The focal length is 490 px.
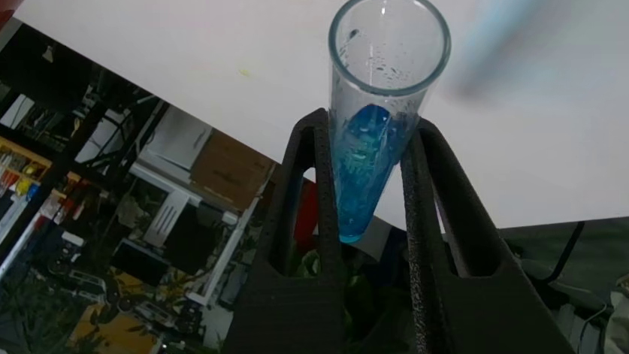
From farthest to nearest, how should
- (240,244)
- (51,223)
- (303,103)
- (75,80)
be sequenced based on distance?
1. (240,244)
2. (51,223)
3. (75,80)
4. (303,103)

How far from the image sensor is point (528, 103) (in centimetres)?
21.6

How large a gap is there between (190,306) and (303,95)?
117.40 inches

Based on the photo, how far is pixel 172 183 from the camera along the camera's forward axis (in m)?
2.73

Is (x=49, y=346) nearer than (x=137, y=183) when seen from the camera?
No

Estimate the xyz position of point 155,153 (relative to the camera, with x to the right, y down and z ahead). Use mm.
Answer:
(-861, -130, 2642)

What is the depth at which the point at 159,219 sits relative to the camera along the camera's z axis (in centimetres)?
285.2

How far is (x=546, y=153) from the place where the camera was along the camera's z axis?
248 millimetres

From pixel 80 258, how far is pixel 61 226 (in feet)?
0.78

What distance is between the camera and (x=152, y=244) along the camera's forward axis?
9.336ft

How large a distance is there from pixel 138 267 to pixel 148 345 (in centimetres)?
82.7

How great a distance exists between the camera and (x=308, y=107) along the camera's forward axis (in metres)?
0.33

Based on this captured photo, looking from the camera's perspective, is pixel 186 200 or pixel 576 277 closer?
pixel 576 277

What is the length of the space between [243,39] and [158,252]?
2758mm

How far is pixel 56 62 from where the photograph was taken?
1.85 meters

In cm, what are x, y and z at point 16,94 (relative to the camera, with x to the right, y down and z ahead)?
(-122.3, -34.2, 199.1)

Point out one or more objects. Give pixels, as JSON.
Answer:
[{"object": "tube", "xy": [369, 164]}]

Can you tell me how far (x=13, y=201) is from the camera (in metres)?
2.34
